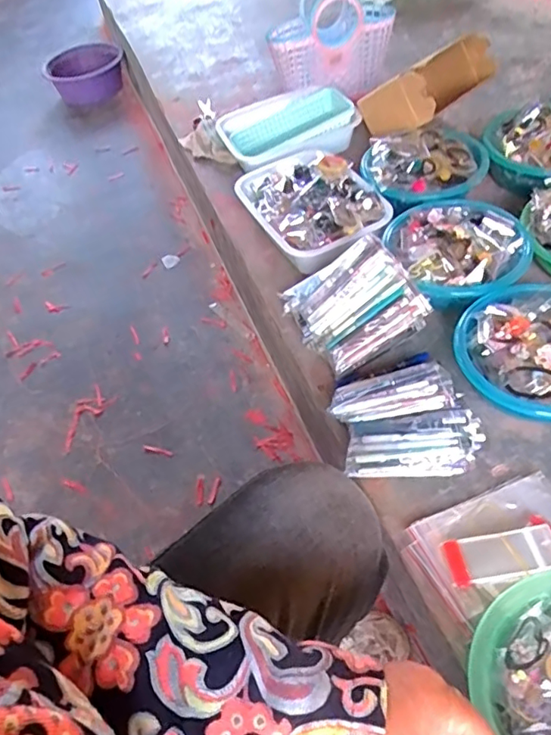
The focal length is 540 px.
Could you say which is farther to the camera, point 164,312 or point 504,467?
point 164,312

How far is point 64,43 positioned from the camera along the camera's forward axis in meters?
1.79

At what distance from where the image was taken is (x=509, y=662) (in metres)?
0.54

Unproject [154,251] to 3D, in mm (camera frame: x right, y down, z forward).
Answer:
(-308, -292, 1363)

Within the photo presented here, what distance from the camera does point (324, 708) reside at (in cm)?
26.0

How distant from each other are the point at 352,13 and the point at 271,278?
61.2 centimetres

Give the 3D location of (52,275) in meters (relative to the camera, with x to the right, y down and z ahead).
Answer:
(-0.560, -0.229, 1.337)

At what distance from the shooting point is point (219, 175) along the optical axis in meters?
1.16

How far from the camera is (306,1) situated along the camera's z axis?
1.14m

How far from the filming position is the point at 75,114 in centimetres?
168.4

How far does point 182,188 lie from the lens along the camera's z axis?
4.581 ft

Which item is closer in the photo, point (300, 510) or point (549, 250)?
point (300, 510)

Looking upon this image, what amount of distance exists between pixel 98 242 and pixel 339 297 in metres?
0.85

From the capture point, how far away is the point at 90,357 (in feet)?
3.80

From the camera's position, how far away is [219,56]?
145.9cm

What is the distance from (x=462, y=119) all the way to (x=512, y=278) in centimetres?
57.8

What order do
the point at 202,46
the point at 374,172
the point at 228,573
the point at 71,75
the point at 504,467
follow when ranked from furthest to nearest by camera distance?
the point at 71,75 → the point at 202,46 → the point at 374,172 → the point at 504,467 → the point at 228,573

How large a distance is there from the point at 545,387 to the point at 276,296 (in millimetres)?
430

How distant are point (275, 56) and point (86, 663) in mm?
1247

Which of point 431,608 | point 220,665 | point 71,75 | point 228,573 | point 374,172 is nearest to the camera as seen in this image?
point 220,665

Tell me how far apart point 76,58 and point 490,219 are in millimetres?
1405

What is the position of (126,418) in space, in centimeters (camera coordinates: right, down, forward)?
(-30.2, 10.3, 107.2)

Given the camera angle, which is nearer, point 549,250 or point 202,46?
point 549,250
